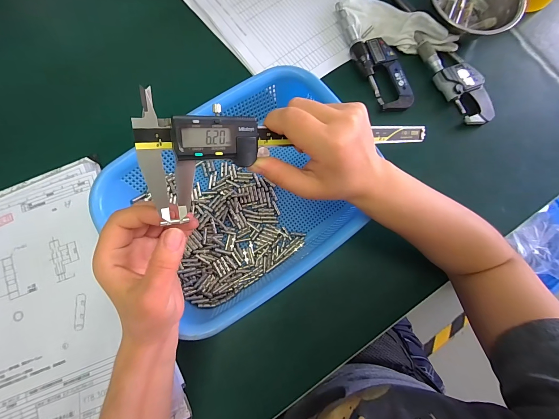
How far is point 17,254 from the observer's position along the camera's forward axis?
0.316m

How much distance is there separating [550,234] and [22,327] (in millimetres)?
1153

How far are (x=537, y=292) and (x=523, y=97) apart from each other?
297mm

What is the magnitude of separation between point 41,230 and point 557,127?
69.6 centimetres

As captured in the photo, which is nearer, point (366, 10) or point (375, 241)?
point (375, 241)

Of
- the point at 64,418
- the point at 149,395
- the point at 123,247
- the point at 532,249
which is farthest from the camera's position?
the point at 532,249

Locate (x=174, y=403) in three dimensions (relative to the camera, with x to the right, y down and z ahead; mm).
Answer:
(-114, 212, 295)

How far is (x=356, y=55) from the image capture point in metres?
0.385

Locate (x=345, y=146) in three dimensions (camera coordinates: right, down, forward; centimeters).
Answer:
(4.7, -4.5, 19.3)

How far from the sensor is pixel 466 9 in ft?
1.278

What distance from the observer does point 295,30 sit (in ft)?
1.325

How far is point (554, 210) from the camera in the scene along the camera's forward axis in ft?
2.602

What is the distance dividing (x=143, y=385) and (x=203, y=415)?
4.90 inches

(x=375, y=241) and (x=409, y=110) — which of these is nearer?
(x=375, y=241)

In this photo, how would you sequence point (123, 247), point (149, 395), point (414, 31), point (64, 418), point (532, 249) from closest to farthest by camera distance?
point (123, 247)
point (149, 395)
point (64, 418)
point (414, 31)
point (532, 249)

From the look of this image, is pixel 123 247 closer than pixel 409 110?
Yes

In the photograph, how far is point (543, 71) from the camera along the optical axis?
0.402 metres

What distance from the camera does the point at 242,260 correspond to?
1.093ft

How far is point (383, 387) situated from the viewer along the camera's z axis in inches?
11.00

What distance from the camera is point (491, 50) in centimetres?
40.4

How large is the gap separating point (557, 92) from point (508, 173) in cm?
15.4

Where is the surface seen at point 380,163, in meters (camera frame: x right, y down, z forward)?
(0.089, -0.040, 0.237)

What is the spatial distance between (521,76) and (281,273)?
1.487 feet
